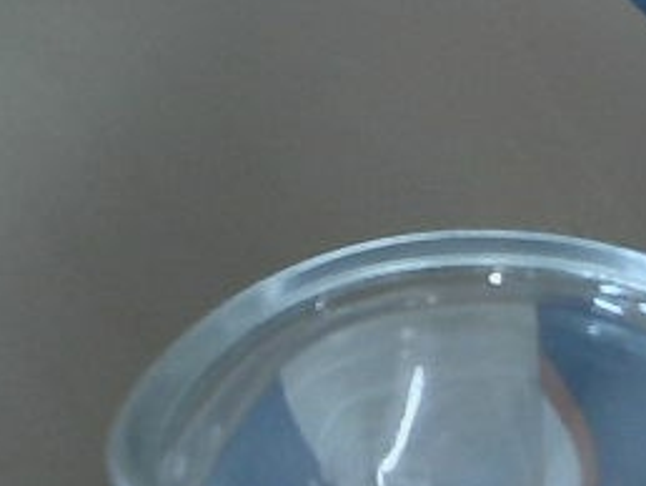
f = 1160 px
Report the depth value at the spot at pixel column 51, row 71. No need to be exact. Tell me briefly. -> 248 mm, roughly.
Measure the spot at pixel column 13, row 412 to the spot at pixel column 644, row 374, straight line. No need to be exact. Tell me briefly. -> About 130 mm apart.
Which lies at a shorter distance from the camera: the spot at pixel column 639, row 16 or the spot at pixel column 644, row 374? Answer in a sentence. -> The spot at pixel column 644, row 374 sits closer.
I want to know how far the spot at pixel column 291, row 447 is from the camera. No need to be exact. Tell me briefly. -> 183 mm, roughly.
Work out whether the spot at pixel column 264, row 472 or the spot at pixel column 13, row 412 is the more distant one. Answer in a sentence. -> I think the spot at pixel column 13, row 412.
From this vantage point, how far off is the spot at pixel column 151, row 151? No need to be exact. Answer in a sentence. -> It's roughly 248 mm from the lens.
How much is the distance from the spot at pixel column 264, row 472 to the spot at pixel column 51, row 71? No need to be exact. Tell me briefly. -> About 109 mm.
